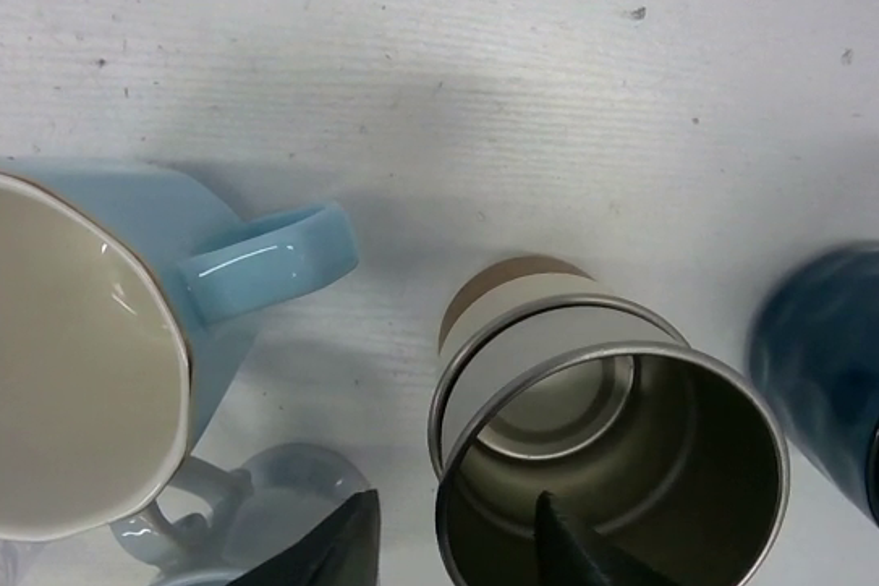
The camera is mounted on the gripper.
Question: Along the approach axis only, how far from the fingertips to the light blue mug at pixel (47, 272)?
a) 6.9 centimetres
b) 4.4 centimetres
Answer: b

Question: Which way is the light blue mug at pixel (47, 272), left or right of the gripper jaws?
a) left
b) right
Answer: a

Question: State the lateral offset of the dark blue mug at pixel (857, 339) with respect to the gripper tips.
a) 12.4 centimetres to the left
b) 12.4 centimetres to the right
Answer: b

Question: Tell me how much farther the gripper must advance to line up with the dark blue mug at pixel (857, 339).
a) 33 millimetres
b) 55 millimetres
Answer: b

